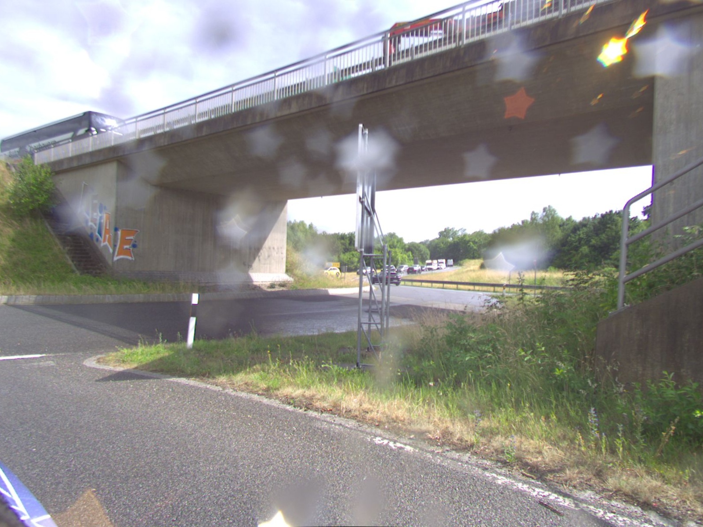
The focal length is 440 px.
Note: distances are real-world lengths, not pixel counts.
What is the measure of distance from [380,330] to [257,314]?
5.29 m

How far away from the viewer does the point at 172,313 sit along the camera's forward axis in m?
13.4

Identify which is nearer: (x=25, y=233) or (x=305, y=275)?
(x=25, y=233)

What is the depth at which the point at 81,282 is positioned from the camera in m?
18.0

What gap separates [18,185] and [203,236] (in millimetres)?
8488

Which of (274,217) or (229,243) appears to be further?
(274,217)

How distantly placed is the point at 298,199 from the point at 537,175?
44.2 ft

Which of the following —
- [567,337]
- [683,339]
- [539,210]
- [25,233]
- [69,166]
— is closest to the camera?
[683,339]

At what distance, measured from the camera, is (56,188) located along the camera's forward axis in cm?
2425

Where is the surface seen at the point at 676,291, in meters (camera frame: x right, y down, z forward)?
(3.31, 0.28, 4.45)

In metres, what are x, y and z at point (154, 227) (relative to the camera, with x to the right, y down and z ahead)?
(-9.94, -1.76, 22.07)

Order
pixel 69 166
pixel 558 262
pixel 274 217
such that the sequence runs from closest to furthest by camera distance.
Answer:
pixel 69 166, pixel 274 217, pixel 558 262

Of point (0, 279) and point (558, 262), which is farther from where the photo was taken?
point (558, 262)

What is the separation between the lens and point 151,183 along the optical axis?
21.5 m

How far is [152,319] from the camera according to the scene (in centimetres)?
1199

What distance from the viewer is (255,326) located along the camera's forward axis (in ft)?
37.4

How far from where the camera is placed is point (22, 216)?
2015 cm

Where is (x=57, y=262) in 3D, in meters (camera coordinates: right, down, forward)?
(-12.80, -0.05, 19.10)

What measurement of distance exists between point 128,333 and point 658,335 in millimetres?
9602

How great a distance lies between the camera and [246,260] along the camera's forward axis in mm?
26874

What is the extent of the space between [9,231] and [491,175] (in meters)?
21.3

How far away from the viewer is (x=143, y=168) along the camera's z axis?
2041cm

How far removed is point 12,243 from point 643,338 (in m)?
23.1
